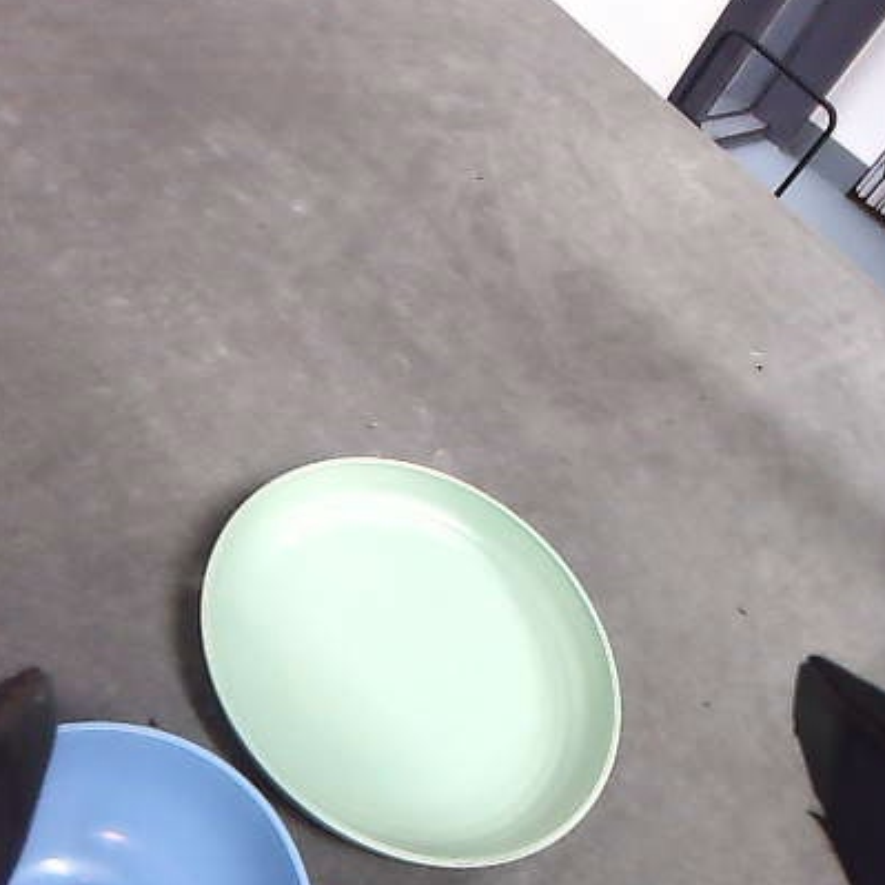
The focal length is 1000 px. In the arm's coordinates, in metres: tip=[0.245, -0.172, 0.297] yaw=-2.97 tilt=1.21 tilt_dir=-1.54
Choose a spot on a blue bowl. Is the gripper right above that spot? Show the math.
Blue bowl: at (149, 872)
Where the gripper would land: below the image
Offset right in the image ≈ -0.008 m
Offset up in the image ≈ 0.091 m
Image right, in the arm's axes = (cos(yaw), sin(yaw)) = (cos(-2.97), sin(-2.97)) = (-0.985, -0.171)
Image up, in the arm's axes = (-sin(yaw), cos(yaw)) = (0.171, -0.985)
Move = offset right * image right + offset up * image up = -0.008 * (-0.985, -0.171) + 0.091 * (0.171, -0.985) = (0.023, -0.088) m
Goal = tip + move = (0.245, -0.172) + (0.023, -0.088) = (0.268, -0.260) m
Length of the move = sqrt(0.023^2 + (-0.088)^2) = 0.091 m
Lined up (within 0.02 m)? 0.091 >= 0.02, so no
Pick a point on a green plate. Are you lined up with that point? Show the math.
Green plate: at (409, 659)
Where the gripper would land: below the image
Offset right in the image ≈ 0.087 m
Offset up in the image ≈ 0.205 m
Image right, in the arm's axes = (cos(yaw), sin(yaw)) = (cos(-2.97), sin(-2.97)) = (-0.985, -0.171)
Image up, in the arm's axes = (-sin(yaw), cos(yaw)) = (0.171, -0.985)
Move = offset right * image right + offset up * image up = 0.087 * (-0.985, -0.171) + 0.205 * (0.171, -0.985) = (-0.051, -0.217) m
Goal = tip + move = (0.245, -0.172) + (-0.051, -0.217) = (0.194, -0.389) m
Length of the move = sqrt((-0.051)^2 + (-0.217)^2) = 0.223 m
Lined up (within 0.02 m)? 0.223 >= 0.02, so no
